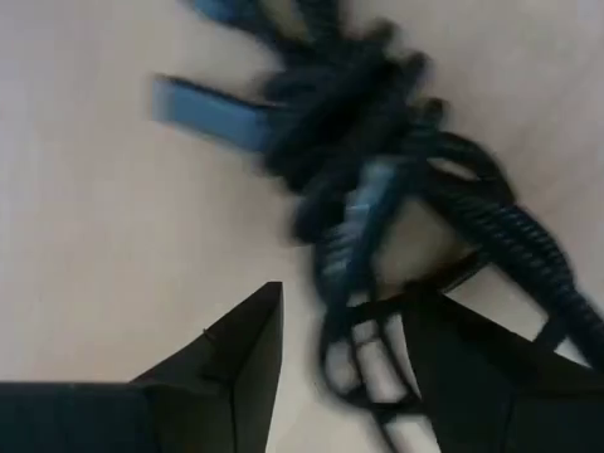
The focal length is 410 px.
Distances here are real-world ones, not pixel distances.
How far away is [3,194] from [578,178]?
175 millimetres

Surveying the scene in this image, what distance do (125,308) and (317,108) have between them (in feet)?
0.329

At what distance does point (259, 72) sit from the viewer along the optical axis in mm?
109

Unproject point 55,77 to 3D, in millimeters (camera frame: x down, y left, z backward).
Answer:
(-43, 72, -117)

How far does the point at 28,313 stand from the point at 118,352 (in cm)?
3.7

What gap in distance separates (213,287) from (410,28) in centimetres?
9.6

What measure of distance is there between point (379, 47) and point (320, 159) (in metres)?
0.029

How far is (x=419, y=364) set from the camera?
8.9 cm

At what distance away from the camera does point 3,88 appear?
0.121 metres

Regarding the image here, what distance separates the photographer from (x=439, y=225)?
11.6 cm

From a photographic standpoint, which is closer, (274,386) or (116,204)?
(274,386)

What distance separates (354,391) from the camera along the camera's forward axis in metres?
0.119

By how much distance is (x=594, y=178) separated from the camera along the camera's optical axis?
10.7 cm

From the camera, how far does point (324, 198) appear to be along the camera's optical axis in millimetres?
94

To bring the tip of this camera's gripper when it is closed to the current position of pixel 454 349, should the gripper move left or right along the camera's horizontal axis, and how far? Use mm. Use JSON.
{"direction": "right", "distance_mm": 18}

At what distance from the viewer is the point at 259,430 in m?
0.079

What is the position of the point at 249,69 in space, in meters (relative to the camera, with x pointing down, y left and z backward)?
(-0.042, 0.014, -0.109)

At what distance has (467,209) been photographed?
3.71 inches

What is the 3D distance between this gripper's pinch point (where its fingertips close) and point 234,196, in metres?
0.044

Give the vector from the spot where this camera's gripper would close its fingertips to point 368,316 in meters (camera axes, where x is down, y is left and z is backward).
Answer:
(0.004, -0.009, -0.002)

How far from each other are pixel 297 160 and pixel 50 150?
0.270 feet

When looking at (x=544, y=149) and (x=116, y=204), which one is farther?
(x=116, y=204)

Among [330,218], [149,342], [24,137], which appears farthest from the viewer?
[149,342]

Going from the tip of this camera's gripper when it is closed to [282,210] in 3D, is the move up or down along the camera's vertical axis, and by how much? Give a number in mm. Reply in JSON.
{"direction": "up", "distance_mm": 25}

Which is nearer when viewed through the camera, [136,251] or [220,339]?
[220,339]

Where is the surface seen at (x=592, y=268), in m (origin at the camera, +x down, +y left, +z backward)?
(0.012, -0.083, -0.116)

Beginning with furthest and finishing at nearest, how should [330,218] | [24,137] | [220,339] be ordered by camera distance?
1. [24,137]
2. [330,218]
3. [220,339]
